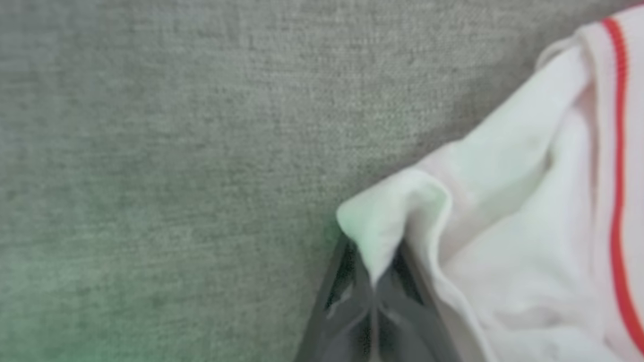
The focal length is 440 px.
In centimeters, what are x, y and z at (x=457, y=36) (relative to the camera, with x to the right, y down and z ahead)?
(3.4, -3.6, 10.7)

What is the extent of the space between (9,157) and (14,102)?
0.036ft

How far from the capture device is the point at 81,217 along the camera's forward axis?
9.3 cm

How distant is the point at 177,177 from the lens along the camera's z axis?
0.318 ft

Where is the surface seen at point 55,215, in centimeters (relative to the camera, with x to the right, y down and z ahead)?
(-5.2, 0.7, 9.3)

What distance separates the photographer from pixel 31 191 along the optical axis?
9.2 cm

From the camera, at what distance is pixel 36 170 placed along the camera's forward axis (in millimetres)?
93

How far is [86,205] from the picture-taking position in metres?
0.09

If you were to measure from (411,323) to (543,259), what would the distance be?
40 mm

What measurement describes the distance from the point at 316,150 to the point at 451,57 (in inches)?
1.62

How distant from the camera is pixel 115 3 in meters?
0.10

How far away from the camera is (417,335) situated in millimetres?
69

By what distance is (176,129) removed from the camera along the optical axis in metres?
0.10

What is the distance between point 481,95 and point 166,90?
74 mm

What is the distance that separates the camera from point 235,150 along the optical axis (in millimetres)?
99

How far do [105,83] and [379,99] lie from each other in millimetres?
59

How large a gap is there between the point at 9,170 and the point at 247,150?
4.6 centimetres

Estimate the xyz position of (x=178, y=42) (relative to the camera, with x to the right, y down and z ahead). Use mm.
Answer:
(-30, -30, 98)
